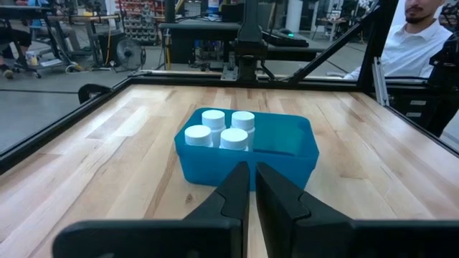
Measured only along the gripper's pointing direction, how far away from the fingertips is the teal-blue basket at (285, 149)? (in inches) Approximately 11.4 in
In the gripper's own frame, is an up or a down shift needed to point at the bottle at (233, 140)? Down
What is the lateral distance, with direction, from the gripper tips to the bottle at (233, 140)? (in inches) Left: 0.3 in
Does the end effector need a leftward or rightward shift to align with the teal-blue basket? Right
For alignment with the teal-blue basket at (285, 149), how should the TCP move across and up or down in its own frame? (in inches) Right: 3.4 in and down: 4.7 in
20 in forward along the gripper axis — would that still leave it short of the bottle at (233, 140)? No
